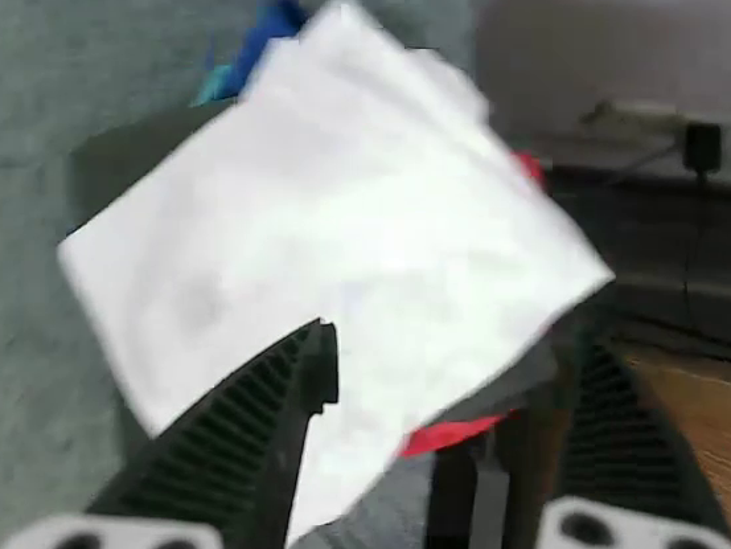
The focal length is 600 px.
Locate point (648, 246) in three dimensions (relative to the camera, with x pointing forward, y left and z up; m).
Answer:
(1.069, -0.506, 0.050)

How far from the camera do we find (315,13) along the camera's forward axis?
12.01 inches

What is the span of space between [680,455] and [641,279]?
1.08m

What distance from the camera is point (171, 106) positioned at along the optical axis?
1.005ft

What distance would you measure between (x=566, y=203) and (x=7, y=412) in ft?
3.13

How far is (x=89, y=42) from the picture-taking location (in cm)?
30.8

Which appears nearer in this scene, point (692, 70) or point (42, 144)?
point (42, 144)

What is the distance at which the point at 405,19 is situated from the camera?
11.89 inches

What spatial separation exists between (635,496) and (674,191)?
3.660 ft

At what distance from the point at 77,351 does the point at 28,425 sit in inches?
1.75

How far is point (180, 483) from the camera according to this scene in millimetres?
86

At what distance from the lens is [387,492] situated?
0.30 meters

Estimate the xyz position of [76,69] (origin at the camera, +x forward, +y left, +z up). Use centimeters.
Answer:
(30.7, 14.8, 10.5)

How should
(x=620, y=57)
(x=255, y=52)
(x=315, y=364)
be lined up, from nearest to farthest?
1. (x=315, y=364)
2. (x=255, y=52)
3. (x=620, y=57)

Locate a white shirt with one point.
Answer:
(331, 261)

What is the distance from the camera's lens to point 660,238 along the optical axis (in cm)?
106.6

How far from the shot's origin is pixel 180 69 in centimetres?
30.6

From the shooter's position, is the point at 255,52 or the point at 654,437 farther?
the point at 255,52
